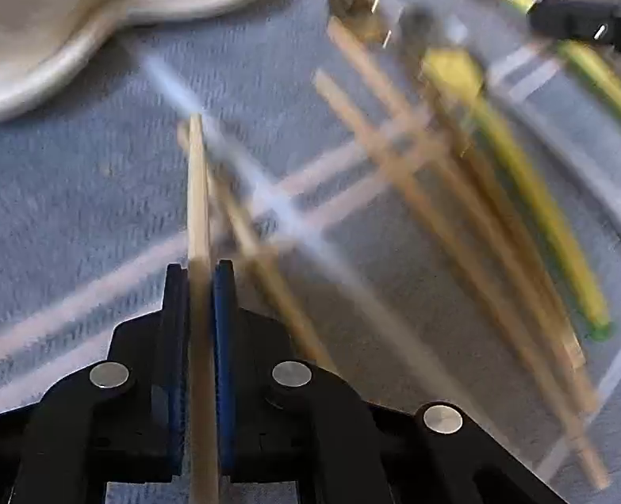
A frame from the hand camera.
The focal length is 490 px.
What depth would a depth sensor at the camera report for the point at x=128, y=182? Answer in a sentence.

The range from the camera to the point at x=128, y=182 is 15.3 cm.

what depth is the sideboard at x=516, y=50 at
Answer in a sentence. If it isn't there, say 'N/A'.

N/A

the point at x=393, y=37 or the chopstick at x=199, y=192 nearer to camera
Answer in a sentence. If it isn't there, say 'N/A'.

Between the chopstick at x=199, y=192 and the point at x=393, y=37, the nearer to the camera turns out to be the chopstick at x=199, y=192.

